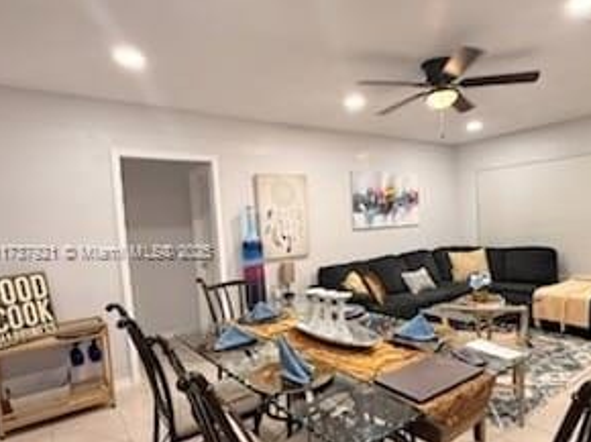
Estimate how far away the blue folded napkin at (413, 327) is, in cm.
224.8
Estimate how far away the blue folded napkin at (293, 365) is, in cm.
185.1
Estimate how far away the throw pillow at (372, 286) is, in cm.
481.6
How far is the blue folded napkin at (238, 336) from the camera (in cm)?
242.0
